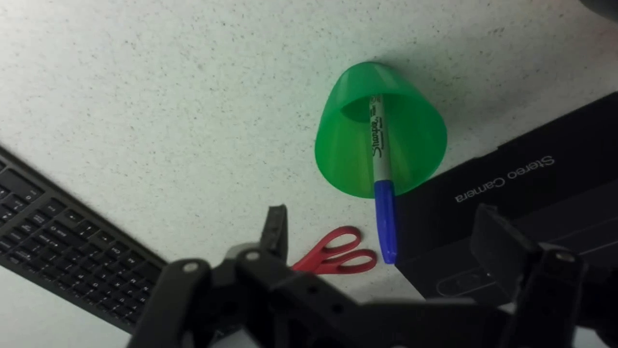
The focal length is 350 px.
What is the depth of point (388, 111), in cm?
26.1
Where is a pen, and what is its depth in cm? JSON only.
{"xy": [382, 174], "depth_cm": 22.3}
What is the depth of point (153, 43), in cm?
25.3
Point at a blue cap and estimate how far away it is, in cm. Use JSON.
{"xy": [386, 220], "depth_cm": 21.3}
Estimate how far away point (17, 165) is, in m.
0.317
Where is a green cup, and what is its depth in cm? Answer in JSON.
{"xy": [345, 159], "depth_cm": 24.9}
